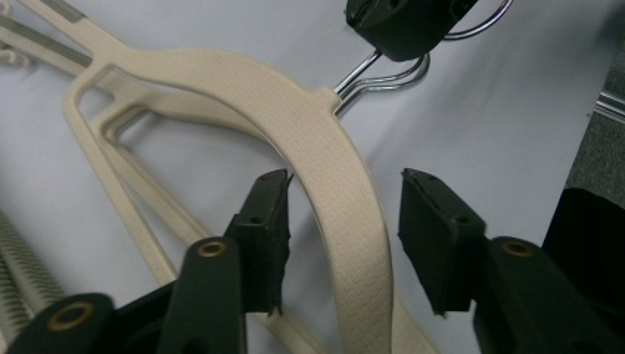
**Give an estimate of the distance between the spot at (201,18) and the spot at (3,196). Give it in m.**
0.128

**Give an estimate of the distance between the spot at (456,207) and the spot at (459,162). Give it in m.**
0.073

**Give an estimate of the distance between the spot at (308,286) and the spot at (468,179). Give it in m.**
0.081

